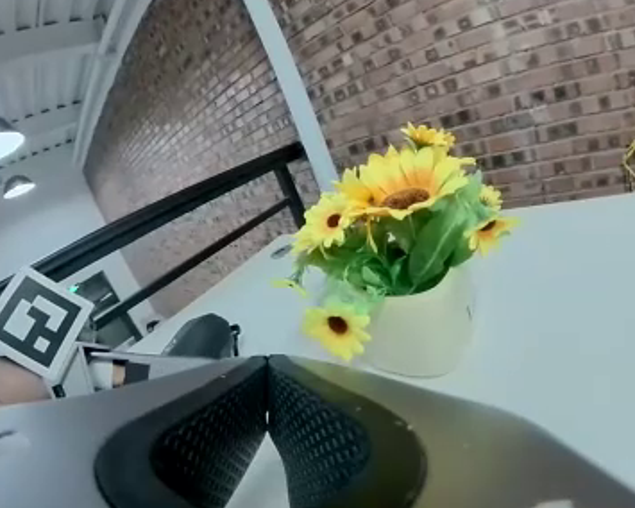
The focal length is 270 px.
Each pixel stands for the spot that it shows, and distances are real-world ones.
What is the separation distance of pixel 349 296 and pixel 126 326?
6082 millimetres

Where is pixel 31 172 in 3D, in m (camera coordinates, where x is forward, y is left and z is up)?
(3.025, 5.053, 1.366)

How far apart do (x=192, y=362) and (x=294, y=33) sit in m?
1.289

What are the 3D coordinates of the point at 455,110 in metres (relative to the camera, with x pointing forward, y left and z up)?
(0.847, -0.502, 0.489)

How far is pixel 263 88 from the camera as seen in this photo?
118.6cm

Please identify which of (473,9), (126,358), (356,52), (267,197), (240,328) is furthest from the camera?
(267,197)

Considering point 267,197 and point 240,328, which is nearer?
point 240,328

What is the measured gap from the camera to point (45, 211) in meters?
3.328

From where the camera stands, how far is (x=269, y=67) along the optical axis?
3.629 ft

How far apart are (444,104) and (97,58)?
2.740m

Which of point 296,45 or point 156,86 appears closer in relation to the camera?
point 296,45

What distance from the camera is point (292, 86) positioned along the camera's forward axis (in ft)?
3.139

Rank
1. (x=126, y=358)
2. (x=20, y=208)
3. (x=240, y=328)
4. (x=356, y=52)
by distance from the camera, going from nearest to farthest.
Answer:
(x=126, y=358) → (x=240, y=328) → (x=356, y=52) → (x=20, y=208)

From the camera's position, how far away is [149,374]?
0.171 m

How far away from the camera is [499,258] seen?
306 millimetres

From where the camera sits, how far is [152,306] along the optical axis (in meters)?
4.924

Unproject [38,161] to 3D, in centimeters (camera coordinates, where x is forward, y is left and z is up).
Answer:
(310.1, 498.5, 158.9)

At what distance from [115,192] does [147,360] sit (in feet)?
13.784

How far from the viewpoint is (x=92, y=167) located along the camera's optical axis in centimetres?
341.2

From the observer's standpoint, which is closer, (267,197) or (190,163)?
(267,197)

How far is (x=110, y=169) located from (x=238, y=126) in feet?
9.382

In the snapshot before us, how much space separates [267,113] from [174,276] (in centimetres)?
95.0

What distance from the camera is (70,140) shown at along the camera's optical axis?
3.482 m
